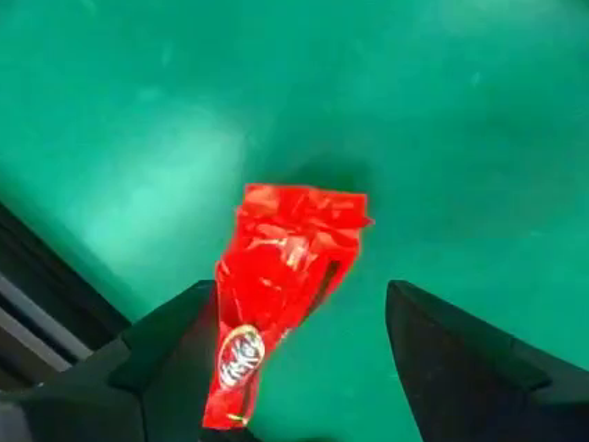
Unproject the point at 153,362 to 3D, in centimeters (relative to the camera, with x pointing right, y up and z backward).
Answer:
(-2.1, -2.1, -6.4)

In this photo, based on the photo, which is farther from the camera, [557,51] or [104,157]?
[104,157]

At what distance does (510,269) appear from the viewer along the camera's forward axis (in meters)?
0.121

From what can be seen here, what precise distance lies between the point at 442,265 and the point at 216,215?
63 mm

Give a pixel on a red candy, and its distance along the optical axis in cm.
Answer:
(279, 272), 10.3 cm

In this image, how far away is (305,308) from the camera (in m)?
0.106

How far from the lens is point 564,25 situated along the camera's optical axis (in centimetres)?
8.9

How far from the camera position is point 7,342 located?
158mm

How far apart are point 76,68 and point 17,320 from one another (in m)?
0.081

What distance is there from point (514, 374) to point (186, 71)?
0.087 meters

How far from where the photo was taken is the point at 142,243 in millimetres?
132

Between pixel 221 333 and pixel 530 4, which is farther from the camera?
pixel 221 333

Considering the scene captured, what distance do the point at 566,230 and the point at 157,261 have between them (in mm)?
111

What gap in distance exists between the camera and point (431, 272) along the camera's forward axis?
0.124m

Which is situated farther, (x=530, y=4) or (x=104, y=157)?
(x=104, y=157)

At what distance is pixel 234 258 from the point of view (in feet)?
0.344

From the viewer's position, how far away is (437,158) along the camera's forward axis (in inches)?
4.16

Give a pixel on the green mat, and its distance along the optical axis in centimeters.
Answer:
(99,97), 10.7 centimeters

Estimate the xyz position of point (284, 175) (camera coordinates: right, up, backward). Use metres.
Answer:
(-0.003, 0.011, -0.113)
